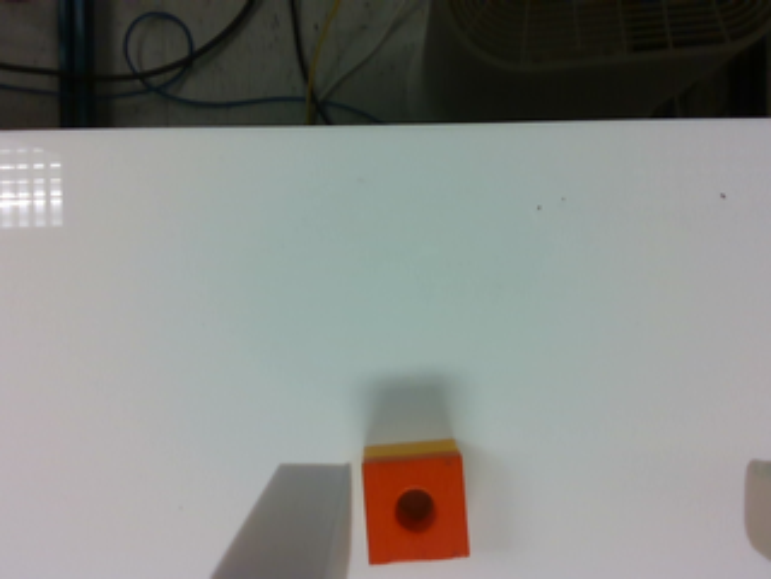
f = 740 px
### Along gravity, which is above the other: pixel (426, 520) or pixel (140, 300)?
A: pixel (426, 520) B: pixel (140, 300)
A

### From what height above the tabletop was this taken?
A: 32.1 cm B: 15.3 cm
A

